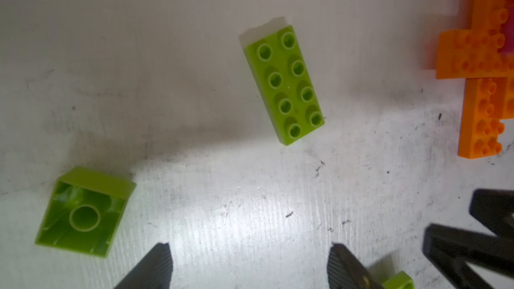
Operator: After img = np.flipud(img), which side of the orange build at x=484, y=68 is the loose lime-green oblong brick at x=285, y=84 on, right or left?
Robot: Left.
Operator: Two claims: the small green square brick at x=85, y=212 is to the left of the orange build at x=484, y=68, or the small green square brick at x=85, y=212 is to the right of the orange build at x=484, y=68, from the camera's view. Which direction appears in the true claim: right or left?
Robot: Left.
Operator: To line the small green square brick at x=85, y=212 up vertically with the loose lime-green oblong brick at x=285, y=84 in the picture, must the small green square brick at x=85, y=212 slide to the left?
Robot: No.
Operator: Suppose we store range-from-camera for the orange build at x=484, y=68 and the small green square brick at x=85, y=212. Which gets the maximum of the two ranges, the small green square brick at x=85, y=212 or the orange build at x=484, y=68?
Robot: The orange build.
